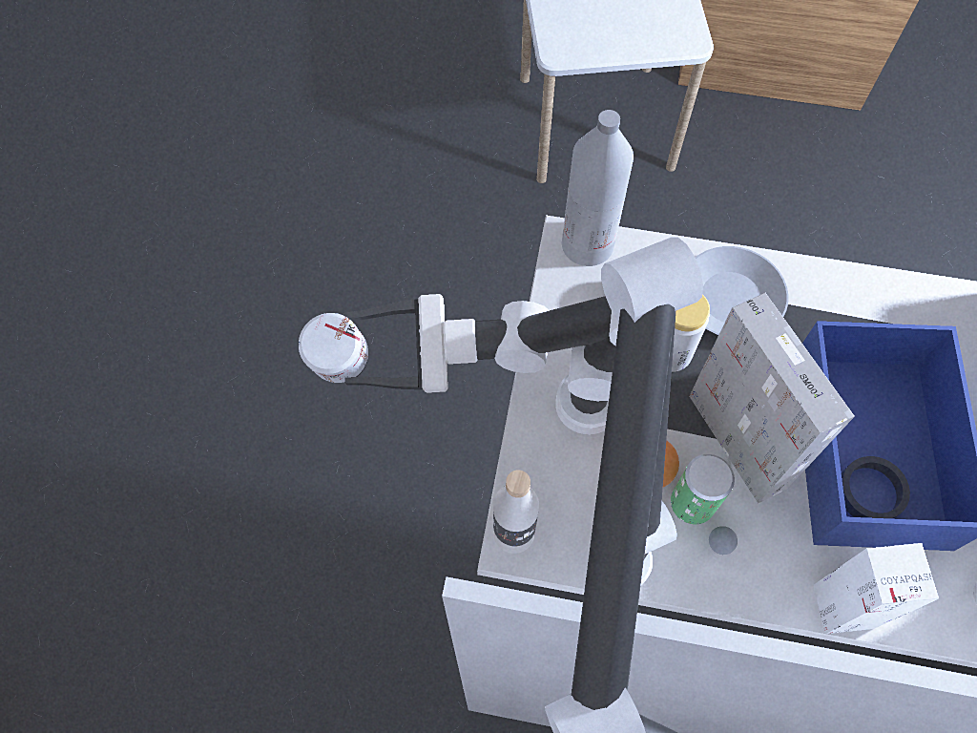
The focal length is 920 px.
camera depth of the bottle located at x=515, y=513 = 1.2m
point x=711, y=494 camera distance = 1.2m
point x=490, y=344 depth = 1.3m
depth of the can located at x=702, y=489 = 1.2m
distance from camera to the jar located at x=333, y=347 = 1.3m
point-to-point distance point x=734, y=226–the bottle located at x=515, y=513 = 1.7m
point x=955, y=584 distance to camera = 1.3m
